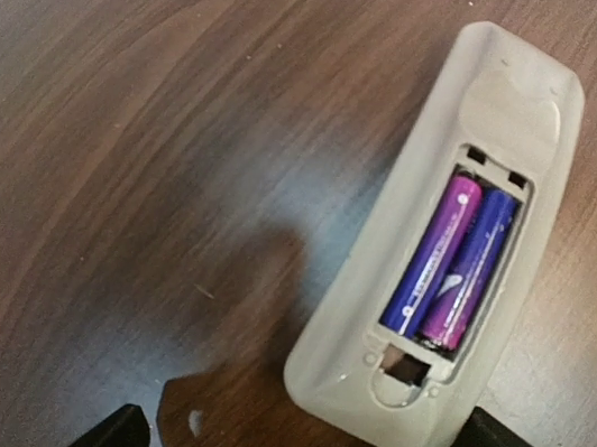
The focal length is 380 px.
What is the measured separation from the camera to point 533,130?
87mm

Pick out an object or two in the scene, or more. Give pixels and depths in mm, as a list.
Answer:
- table (97,183): 118 mm

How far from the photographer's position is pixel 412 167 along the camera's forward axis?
0.090 metres

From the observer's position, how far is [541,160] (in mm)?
86

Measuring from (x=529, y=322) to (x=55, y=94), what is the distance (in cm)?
19.4

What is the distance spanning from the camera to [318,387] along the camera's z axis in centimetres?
8.4

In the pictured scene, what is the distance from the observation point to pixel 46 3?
14.5cm

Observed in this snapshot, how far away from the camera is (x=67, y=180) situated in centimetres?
11.9

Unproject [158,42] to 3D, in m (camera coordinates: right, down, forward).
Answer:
(-0.054, -0.071, 0.130)

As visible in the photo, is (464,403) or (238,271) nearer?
(464,403)

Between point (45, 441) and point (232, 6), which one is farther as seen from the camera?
point (232, 6)

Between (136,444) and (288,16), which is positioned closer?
(136,444)

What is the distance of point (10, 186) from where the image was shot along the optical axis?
12.1 cm

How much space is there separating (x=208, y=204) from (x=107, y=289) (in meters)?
0.043

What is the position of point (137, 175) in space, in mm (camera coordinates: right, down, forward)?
(-53, -16, 117)

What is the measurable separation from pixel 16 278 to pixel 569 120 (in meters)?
0.192

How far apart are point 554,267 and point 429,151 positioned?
0.060m

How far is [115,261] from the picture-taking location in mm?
111
